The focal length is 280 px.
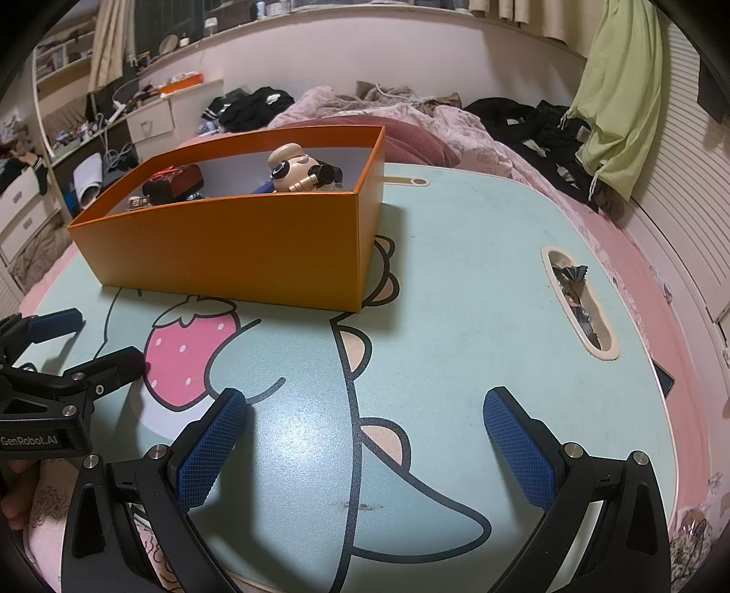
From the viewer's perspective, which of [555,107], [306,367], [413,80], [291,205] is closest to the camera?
[291,205]

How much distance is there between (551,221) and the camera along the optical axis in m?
0.219

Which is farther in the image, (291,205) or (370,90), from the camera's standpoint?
(370,90)

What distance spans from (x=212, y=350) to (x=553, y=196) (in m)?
0.733

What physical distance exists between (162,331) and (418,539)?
17.0 centimetres

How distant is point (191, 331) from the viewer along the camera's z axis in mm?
138

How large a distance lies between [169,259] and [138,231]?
0.087 feet

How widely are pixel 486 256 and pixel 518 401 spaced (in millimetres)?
105

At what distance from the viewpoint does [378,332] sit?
0.138 metres

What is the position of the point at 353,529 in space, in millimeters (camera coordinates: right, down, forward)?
(-4, 81, 79)

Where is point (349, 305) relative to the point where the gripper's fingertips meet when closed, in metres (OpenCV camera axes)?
(-0.009, -0.038, 0.012)

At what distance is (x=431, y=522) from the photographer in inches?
3.16

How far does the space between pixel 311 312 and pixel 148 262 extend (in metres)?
0.111

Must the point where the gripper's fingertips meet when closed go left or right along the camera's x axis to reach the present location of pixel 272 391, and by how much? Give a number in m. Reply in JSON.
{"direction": "left", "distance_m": 0.042}

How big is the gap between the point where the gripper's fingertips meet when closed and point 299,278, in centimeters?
6.0

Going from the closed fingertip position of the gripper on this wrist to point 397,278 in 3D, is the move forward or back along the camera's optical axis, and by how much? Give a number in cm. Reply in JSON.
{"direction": "forward", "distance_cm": 3.4}

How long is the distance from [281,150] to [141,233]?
3.64 inches

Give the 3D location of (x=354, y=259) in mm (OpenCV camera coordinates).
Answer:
(-5, -21, 119)

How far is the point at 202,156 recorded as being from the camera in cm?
19.8

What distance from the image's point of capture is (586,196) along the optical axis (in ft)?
2.177

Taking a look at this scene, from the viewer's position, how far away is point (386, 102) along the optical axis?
87.2 cm

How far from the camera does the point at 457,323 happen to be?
14.1cm

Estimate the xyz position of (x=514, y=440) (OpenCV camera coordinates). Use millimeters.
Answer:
(50, 44, 76)

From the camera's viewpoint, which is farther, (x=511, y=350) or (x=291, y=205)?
(x=511, y=350)

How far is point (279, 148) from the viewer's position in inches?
5.14

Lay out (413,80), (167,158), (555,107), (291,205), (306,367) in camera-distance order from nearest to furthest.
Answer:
(291,205) < (306,367) < (167,158) < (555,107) < (413,80)

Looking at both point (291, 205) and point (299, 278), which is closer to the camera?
point (291, 205)
